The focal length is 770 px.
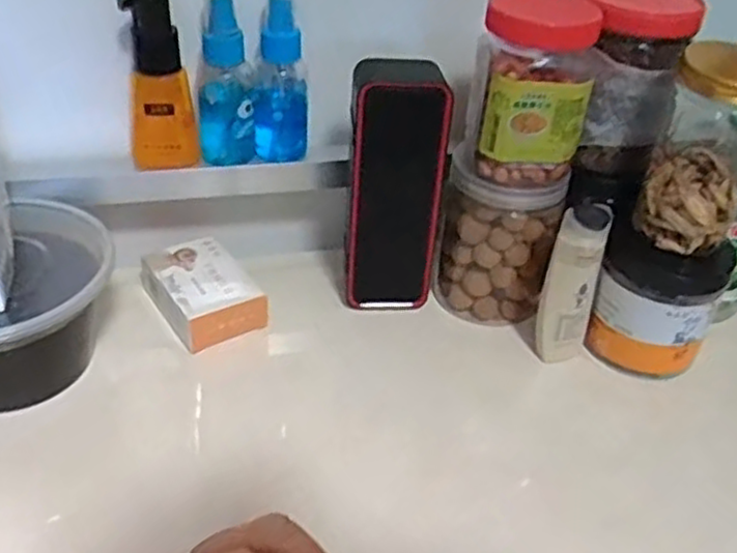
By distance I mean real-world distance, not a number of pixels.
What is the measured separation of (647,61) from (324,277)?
275 millimetres

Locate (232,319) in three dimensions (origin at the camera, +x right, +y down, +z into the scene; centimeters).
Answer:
(-9.3, 3.0, 53.2)

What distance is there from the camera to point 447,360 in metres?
0.543

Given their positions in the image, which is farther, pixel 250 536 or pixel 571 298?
pixel 571 298

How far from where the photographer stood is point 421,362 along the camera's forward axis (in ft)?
1.775

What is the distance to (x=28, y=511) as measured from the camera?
16.46 inches

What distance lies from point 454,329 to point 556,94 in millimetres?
183

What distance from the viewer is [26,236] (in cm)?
49.0

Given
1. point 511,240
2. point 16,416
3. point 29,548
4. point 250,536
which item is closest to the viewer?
point 250,536

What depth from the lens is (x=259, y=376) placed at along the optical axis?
529mm

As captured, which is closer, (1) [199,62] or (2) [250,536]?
(2) [250,536]

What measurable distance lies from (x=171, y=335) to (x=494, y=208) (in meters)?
0.239

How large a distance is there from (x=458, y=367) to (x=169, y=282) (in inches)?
8.28

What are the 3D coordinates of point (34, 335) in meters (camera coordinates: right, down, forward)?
(-0.192, 0.034, 0.445)

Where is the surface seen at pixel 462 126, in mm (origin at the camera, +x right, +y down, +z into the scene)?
(66, -105, 540)

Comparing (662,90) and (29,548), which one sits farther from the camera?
(662,90)

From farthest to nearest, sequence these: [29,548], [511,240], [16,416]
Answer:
[511,240], [16,416], [29,548]

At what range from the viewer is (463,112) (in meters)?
0.537

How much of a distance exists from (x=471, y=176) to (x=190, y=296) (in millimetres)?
207

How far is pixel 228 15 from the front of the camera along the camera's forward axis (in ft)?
1.642

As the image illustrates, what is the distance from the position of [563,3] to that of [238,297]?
0.288 m

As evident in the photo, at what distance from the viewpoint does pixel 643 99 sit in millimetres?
513

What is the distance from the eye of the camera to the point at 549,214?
1.714ft
